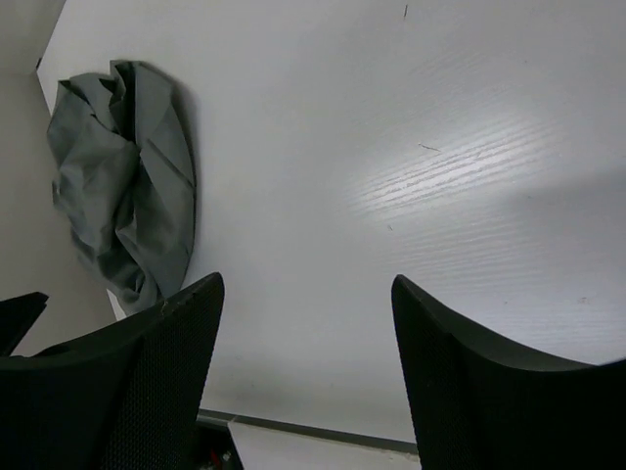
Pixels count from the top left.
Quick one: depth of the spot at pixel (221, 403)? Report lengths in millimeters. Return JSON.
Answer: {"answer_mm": 567}
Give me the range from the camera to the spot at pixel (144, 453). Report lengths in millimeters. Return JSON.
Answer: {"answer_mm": 84}
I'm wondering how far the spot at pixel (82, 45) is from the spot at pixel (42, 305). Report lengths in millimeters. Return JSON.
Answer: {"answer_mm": 445}
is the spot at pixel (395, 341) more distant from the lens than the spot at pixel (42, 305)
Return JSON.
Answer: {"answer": false}
